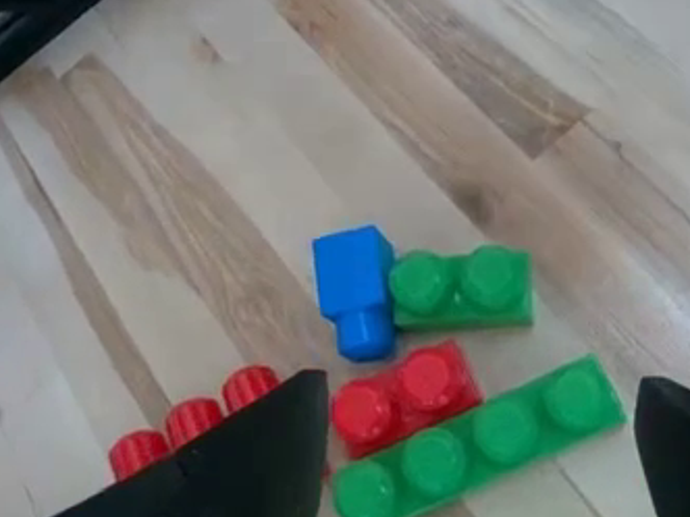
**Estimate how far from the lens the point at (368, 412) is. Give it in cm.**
28.2

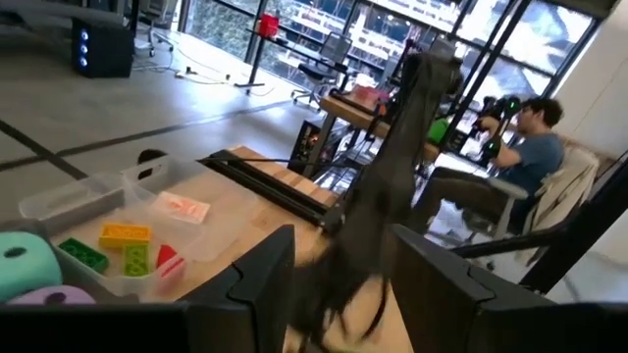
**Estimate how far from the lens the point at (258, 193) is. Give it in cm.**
75.4

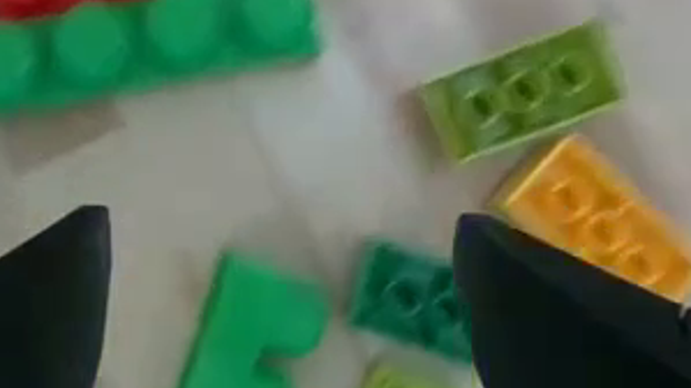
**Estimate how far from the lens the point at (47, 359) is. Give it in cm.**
7.6

